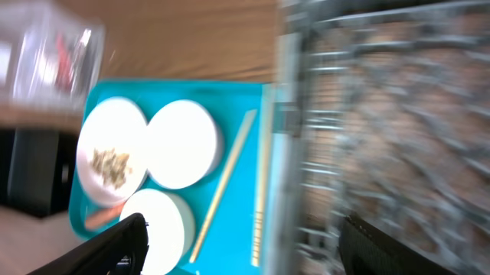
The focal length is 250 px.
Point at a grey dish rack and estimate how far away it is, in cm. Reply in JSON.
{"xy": [381, 149], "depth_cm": 27.5}
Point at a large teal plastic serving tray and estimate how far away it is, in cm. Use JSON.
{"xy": [228, 98], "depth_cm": 36.8}
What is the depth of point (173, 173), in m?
0.35
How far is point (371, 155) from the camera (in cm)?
27.8
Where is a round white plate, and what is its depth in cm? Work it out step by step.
Location: (115, 125)
Edge pixels: (110, 205), (112, 98)
Span in the image = sqrt((112 - 110)^2 + (205 - 98)^2) = 107 px
True span: about 19.4 cm
Distance from the camera = focal length * true span / span in the image = 250 * 19.4 / 107 = 45.3 cm
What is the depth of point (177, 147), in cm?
35.4
